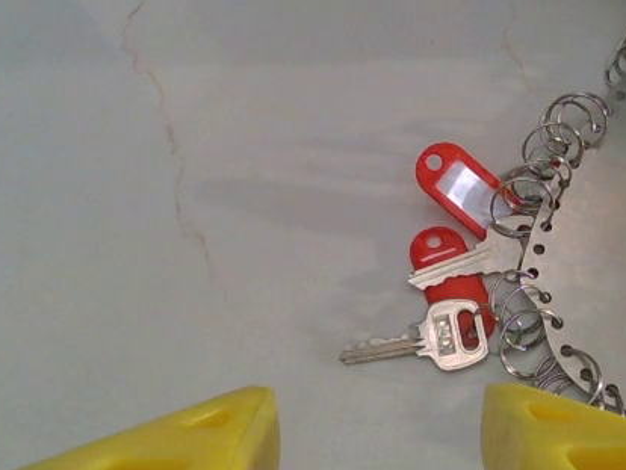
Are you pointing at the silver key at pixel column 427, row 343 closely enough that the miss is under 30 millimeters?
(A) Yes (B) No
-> B
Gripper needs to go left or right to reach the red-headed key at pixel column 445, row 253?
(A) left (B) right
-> B
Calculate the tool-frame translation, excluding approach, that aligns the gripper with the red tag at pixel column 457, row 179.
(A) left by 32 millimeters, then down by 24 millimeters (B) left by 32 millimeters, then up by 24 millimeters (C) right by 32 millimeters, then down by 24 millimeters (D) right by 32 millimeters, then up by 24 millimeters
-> C
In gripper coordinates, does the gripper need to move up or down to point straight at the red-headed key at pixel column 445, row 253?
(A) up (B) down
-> B
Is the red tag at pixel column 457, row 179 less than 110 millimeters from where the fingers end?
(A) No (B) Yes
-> A
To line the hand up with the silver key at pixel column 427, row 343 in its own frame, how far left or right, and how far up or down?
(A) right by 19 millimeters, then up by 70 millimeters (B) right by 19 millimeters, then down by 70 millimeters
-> B
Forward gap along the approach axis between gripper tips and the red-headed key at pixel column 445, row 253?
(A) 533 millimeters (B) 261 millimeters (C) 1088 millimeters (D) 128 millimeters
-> D
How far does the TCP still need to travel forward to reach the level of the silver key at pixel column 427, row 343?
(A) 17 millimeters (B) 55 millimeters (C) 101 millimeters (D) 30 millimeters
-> C
